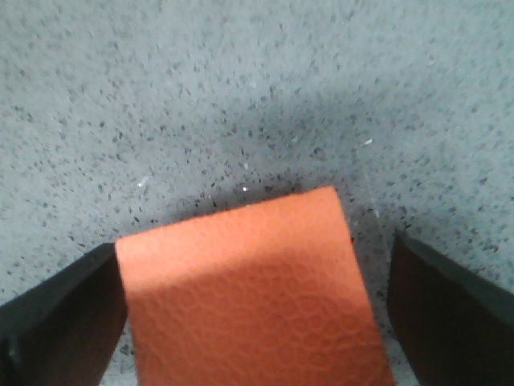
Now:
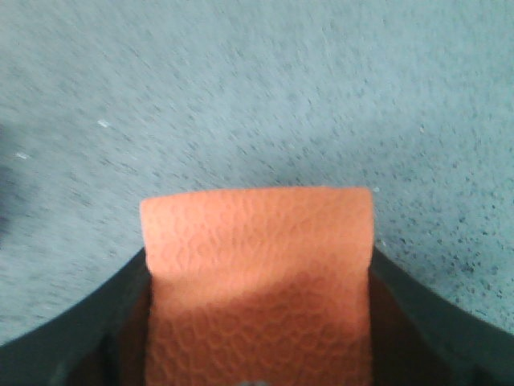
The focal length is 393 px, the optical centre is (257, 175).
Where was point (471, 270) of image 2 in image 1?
[493, 247]
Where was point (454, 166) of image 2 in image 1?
[472, 109]
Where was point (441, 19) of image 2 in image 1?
out of view
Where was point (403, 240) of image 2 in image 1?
[403, 209]
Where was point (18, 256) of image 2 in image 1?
out of view
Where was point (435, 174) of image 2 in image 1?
[446, 120]
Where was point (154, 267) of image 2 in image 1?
moved
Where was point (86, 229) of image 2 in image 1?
out of view
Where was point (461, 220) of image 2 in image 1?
[480, 181]
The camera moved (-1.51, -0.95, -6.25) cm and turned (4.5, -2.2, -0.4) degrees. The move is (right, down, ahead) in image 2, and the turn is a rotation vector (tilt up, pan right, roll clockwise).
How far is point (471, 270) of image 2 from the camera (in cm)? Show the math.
In image 1: (493, 247)
Lens distortion: small
With the camera's turn undone = (493, 247) rotated by (-4.5, 2.2, 0.4) degrees = (518, 283)
Shift in x = 518 - 471 = 47 px
Pixels from centre = 518 - 257 = 261 px
Depth = (focal length * move right - pixels from centre * move ahead) / shift = (393 * (-1.51) - 261 * (-6.25)) / 47 = (-593.43 - (-1631.25)) / 47 = 1037.82 / 47 = 22.1 cm
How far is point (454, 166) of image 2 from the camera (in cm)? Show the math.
In image 1: (472, 109)
Lens distortion: small
With the camera's turn undone = (472, 109) rotated by (-4.5, 2.2, 0.4) degrees = (490, 141)
Shift in x = 490 - 454 = 36 px
Pixels from centre = 490 - 257 = 233 px
Depth = (focal length * move right - pixels from centre * move ahead) / shift = (393 * (-1.51) - 233 * (-6.25)) / 36 = (-593.43 - (-1456.25)) / 36 = 862.82 / 36 = 24.0 cm
